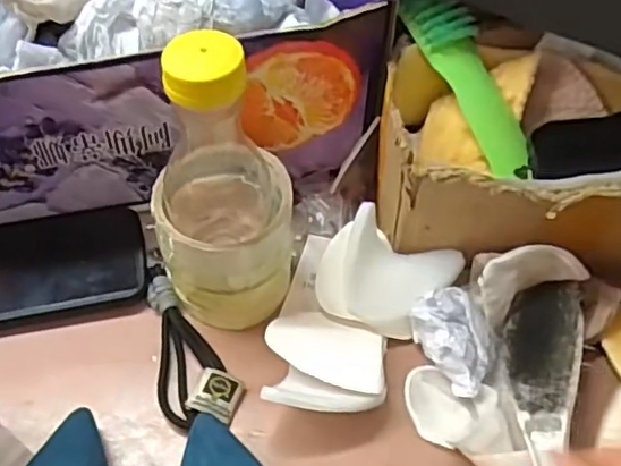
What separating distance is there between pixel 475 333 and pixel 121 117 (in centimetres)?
25.8

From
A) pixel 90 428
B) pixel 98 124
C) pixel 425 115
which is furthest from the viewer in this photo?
pixel 425 115

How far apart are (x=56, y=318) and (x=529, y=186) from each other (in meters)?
0.307

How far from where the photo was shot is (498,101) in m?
0.463

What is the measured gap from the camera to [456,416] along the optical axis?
41.1 centimetres

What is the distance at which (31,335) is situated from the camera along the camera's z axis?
1.438ft

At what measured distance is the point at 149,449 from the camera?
1.316ft

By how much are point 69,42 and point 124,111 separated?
0.218 feet

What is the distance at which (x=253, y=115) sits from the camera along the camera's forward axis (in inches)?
18.21

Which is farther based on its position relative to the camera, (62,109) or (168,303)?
(168,303)

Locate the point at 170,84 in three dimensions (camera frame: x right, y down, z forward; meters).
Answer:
(-0.067, -0.071, 0.324)

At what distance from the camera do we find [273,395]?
38.5 cm

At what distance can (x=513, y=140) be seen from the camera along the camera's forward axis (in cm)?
46.1

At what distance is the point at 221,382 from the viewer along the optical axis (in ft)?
1.373

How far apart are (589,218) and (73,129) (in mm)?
324

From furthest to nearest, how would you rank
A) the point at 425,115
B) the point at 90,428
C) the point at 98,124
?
1. the point at 425,115
2. the point at 98,124
3. the point at 90,428

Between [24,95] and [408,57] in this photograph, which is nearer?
[24,95]

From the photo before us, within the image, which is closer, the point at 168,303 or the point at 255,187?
the point at 255,187

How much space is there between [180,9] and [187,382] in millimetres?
227

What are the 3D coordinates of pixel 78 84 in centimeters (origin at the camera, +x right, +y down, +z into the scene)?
(-13.9, -8.9, 40.2)

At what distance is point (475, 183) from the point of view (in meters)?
0.397

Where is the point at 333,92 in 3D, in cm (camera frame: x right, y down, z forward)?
(1.5, -9.5, 47.0)

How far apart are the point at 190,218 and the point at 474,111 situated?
197mm
